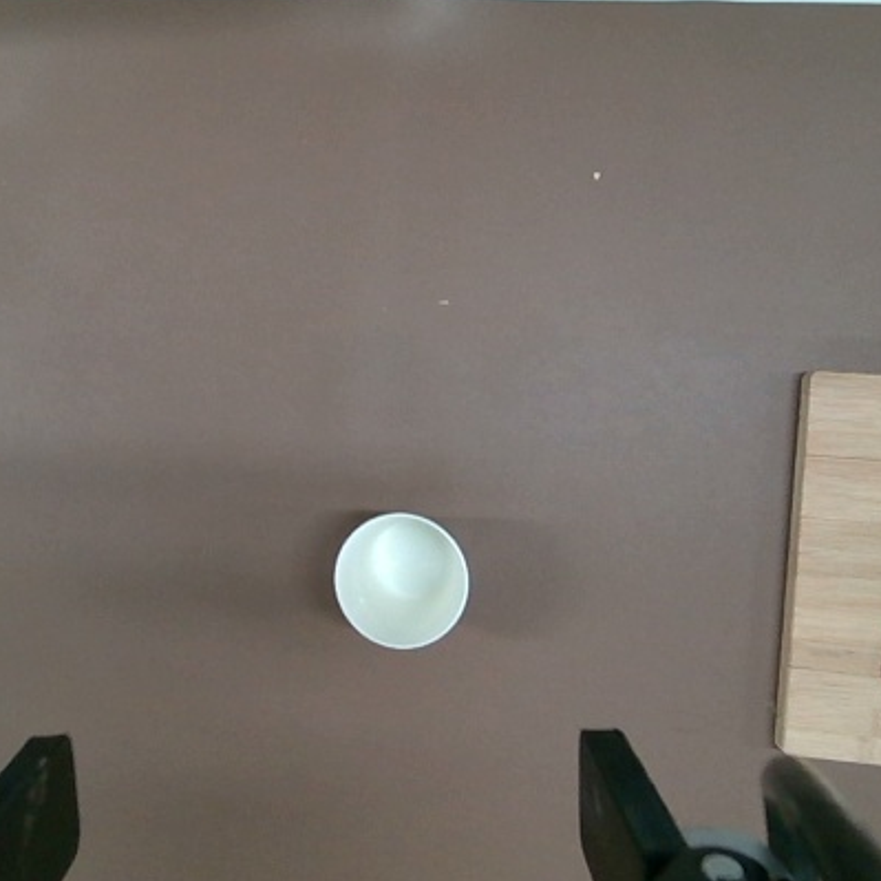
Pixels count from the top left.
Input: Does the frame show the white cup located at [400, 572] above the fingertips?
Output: Yes.
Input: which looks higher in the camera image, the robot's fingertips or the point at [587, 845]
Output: The robot's fingertips.
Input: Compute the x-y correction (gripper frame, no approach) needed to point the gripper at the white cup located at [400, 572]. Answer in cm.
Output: Right: 2.6 cm, down: 7.0 cm.
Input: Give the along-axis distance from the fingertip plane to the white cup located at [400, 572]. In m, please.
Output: About 0.364 m.
